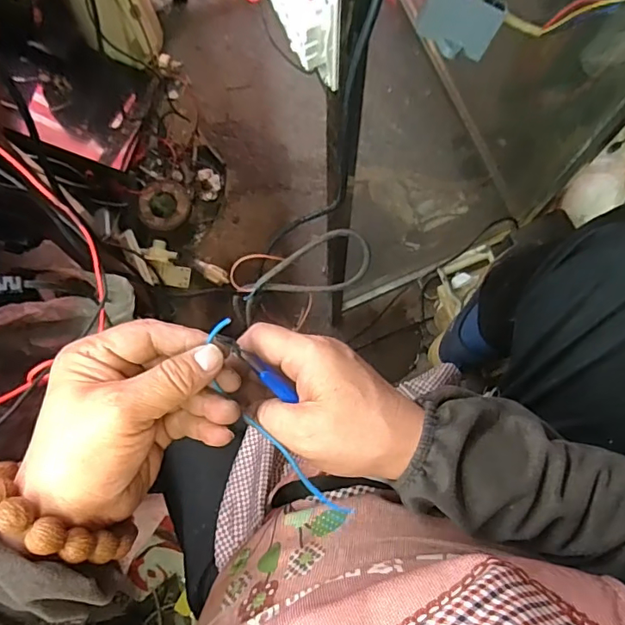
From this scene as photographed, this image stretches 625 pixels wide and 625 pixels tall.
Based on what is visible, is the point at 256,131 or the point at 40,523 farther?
the point at 256,131

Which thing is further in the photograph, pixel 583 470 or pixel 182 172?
pixel 182 172

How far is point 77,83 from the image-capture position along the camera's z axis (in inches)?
47.91

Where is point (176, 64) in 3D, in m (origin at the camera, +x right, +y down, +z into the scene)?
(-0.304, -0.540, 1.290)

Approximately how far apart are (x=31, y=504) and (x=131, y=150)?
106.1 centimetres

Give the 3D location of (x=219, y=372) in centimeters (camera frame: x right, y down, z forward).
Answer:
(-5.6, 3.9, 30.9)

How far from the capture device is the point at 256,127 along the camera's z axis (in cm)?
127.4

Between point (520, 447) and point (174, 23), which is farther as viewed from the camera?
point (174, 23)

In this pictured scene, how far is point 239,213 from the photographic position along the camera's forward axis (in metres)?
1.221

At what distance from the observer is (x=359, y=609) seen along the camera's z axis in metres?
0.234

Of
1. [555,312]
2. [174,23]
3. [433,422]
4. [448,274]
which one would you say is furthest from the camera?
[174,23]

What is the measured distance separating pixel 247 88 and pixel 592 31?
2.381 ft

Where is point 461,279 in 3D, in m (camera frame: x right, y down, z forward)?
(0.276, -0.052, 0.967)

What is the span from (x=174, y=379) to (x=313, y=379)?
0.081 meters

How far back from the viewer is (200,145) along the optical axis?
125.5 centimetres

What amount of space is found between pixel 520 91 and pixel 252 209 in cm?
65.7

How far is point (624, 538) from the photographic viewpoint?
28.2 centimetres

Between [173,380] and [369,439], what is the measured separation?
0.118 meters

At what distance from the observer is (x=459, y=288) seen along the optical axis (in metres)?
0.959

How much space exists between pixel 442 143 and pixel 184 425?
1.108 m

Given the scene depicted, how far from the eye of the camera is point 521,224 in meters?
1.042

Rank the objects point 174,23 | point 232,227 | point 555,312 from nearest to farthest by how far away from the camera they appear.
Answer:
point 555,312
point 232,227
point 174,23

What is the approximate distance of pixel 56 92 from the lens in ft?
3.869
